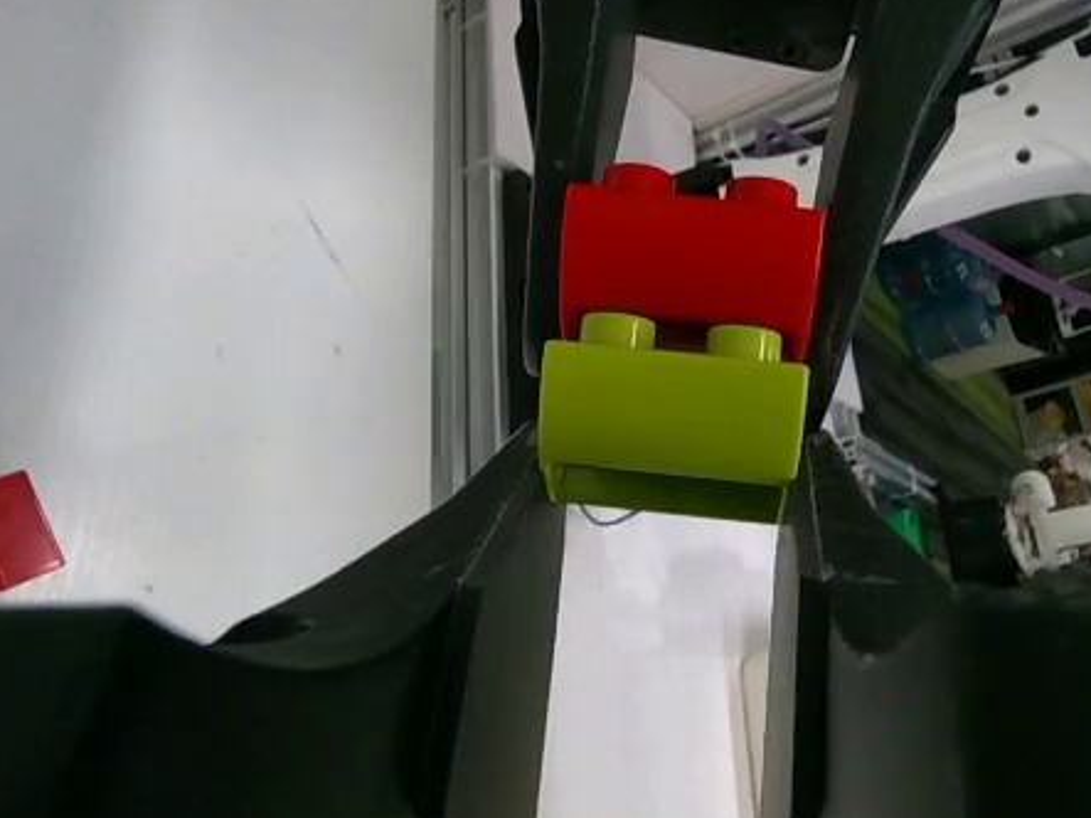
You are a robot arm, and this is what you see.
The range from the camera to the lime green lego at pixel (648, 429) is 0.12 m.
